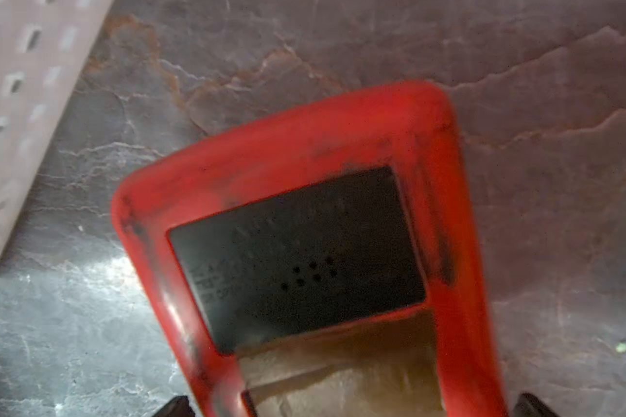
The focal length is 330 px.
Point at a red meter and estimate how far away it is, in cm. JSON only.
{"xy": [296, 232], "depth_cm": 7.8}
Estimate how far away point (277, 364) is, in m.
0.085
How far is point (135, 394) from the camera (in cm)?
14.2
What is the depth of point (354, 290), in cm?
8.0
